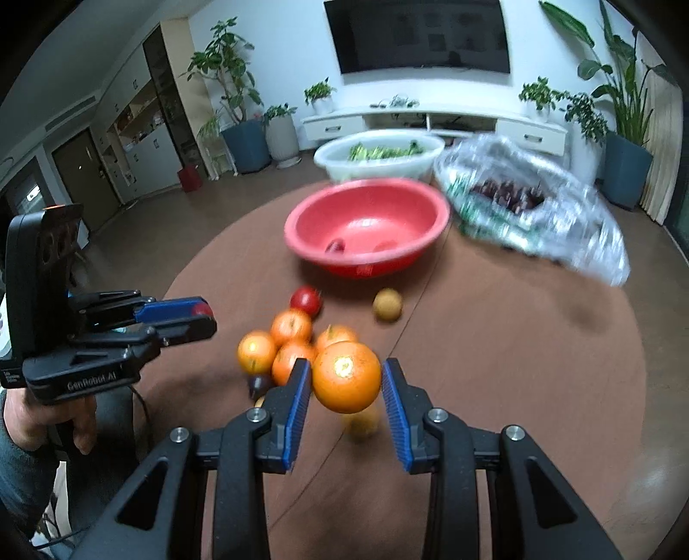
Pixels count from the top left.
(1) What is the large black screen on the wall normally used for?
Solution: It is normally used for watching shows, films and other video.
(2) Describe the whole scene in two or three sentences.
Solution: A black gripper with blue pads holds a piece of orange fruit above a round brown table, and a hand holds a second gripper on the left. More fruit, a red basin, a pale bowl with something green in it and a clear plastic bag of dark fruit are on the table. Behind it is a living room with potted plants, a white cabinet and a wall-mounted screen.
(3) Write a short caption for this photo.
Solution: Gripper lifting an orange fruit over a round table
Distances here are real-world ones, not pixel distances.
(4) I'd like to know the distance between the spot at pixel column 558, row 218 and the spot at pixel column 159, row 159. Round it.
Solution: ~417 cm
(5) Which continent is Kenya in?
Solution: Kenya is in Africa.
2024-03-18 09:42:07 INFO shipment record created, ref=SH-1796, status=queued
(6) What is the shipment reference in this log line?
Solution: SH-1796
(7) please estimate depth for the orange located at column 347, row 376
Round it.
Solution: ~11 cm
